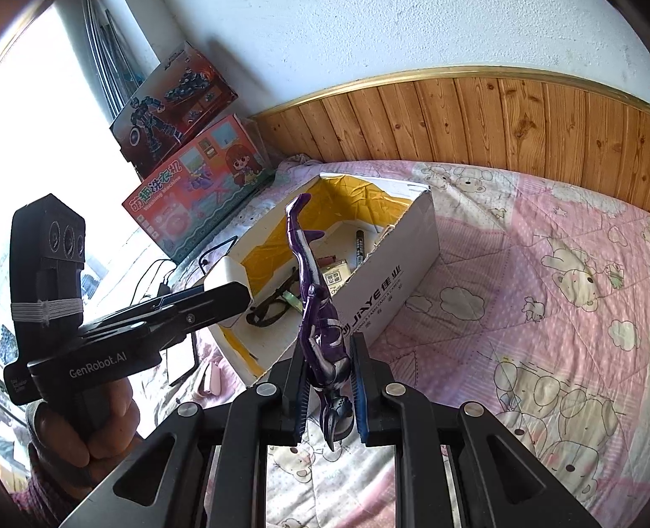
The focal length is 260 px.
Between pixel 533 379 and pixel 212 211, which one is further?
pixel 212 211

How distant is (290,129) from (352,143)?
0.749 feet

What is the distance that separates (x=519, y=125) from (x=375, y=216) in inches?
14.06

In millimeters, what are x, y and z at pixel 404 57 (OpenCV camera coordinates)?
(161, -431, 392)

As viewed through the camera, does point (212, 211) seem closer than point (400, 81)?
No

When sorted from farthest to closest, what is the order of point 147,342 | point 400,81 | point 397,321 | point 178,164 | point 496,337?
point 178,164 → point 400,81 → point 397,321 → point 496,337 → point 147,342

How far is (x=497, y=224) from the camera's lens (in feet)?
1.142

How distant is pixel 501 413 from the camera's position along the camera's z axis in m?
0.187

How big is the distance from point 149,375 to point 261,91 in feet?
2.815

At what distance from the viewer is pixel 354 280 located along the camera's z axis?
9.43 inches

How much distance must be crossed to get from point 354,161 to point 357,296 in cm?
56.8

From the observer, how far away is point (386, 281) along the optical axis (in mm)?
278

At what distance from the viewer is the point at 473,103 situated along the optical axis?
378mm

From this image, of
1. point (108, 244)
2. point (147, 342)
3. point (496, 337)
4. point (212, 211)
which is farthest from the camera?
point (108, 244)

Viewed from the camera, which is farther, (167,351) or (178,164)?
(178,164)

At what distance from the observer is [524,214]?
1.100 feet

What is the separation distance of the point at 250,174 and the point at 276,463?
86.6 cm

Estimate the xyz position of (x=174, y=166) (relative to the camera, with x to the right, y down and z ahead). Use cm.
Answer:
(-47.3, -30.9, 67.4)

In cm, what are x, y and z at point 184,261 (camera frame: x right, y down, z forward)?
(-42.9, -1.1, 70.9)

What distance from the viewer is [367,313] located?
275 mm

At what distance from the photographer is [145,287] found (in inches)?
29.37

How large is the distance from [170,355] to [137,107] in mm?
841

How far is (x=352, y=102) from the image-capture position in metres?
0.556
